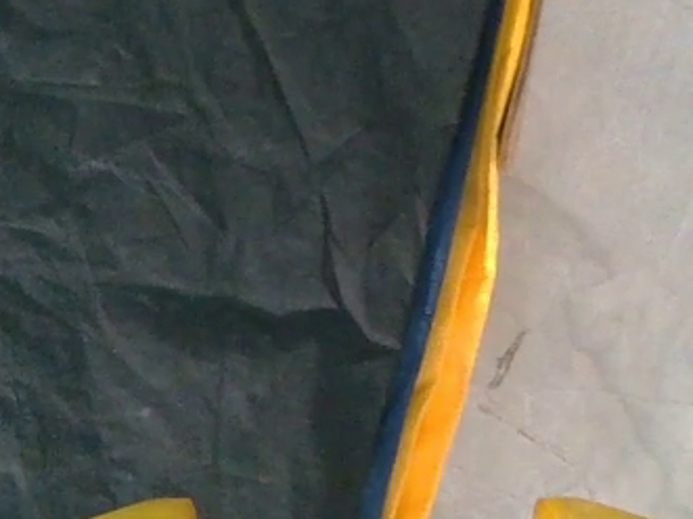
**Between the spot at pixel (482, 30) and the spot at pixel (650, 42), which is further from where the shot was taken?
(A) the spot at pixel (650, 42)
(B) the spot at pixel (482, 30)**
A

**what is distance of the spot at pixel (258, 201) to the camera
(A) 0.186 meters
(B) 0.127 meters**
B

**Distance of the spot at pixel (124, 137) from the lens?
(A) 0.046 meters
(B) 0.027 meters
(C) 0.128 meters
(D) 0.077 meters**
C

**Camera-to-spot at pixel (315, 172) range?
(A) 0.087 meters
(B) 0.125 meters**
B

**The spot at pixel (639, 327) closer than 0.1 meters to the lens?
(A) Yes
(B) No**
B

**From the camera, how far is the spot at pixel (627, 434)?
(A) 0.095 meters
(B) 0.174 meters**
B

